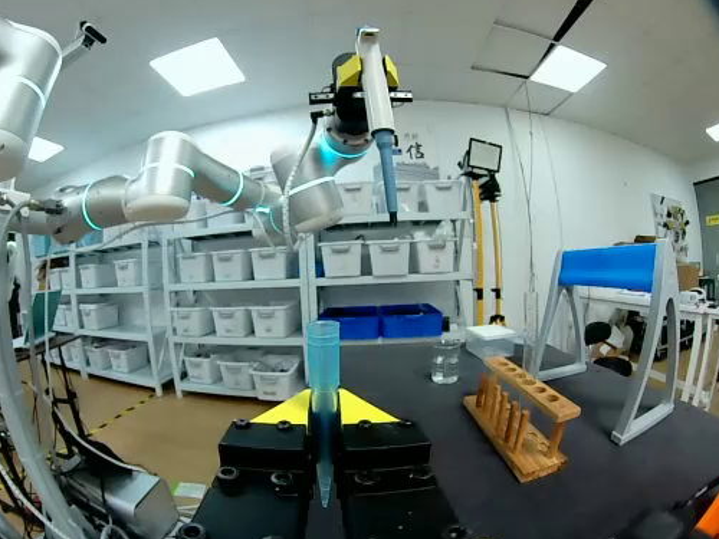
[INFO] sensor-to-point (470, 391) distance: 54 cm.
[INFO] closer to viewer point (440, 120) vs point (207, 467): Point (207, 467).
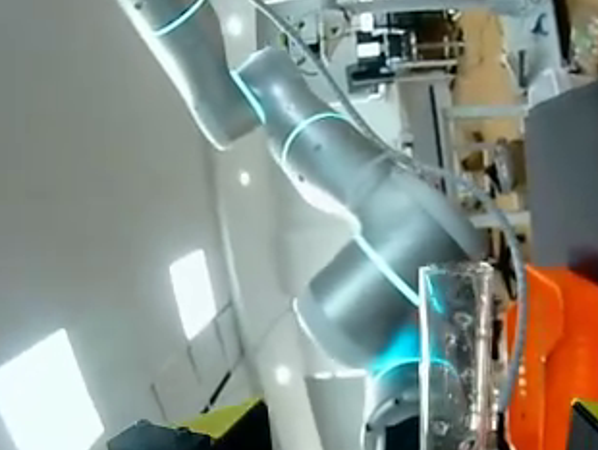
[INFO] sensor-to-point (400, 55) distance: 437 cm.
[INFO] closer to viewer point (228, 43) vs point (147, 163): Point (147, 163).
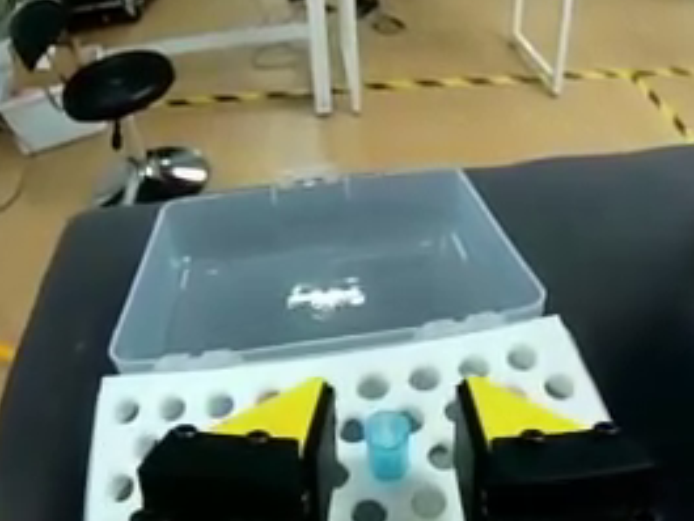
[INFO] sensor-to-point (35, 111) distance: 163 cm.
[INFO] closer to viewer point (349, 119) vs point (77, 74): Point (77, 74).
